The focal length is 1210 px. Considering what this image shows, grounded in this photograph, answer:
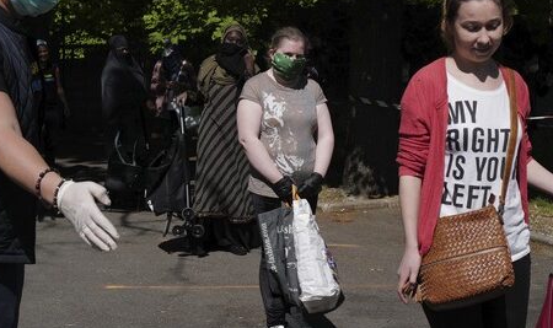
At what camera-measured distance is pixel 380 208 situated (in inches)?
487

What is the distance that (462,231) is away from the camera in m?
4.13

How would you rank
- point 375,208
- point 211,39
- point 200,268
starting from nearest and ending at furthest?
point 200,268
point 375,208
point 211,39

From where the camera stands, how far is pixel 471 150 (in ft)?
13.9

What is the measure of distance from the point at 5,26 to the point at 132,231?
7.23m

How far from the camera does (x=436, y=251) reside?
4.17 metres

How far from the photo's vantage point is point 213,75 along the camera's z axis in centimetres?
1069

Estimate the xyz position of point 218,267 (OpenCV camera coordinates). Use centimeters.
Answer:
(-44, 78, 920)

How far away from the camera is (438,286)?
13.5 feet

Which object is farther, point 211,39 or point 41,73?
point 211,39

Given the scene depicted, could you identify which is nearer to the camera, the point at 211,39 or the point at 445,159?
the point at 445,159

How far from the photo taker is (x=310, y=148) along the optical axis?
6.90 metres

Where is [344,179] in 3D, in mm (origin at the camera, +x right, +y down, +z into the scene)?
(741, 174, 13184)

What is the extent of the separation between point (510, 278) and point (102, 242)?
5.19 ft

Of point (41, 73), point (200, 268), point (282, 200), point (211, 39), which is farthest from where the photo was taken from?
point (211, 39)

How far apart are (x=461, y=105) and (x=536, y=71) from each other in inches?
615

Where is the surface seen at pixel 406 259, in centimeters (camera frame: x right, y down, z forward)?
(45, 33, 422)

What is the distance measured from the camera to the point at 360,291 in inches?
329

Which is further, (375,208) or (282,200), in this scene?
(375,208)

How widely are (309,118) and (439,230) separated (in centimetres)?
277

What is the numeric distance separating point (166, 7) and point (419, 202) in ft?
39.6

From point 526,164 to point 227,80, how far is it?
5.78 metres

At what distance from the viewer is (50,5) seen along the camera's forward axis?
370 cm
